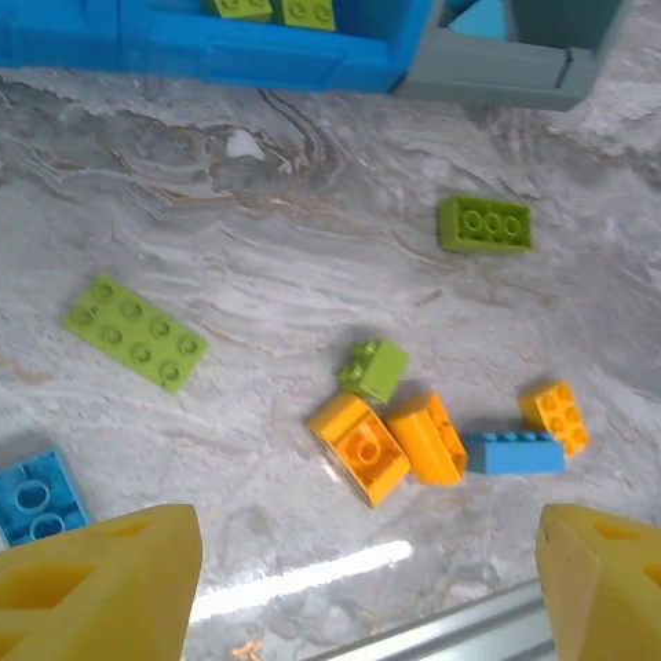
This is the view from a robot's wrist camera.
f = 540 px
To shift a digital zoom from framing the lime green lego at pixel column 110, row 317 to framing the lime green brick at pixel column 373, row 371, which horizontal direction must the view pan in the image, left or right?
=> Right.
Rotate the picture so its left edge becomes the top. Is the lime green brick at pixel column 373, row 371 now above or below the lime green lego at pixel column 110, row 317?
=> Below.
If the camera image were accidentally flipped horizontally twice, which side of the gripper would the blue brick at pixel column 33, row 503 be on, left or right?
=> Left.
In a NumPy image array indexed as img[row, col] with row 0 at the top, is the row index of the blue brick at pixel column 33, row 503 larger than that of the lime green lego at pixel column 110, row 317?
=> Yes.
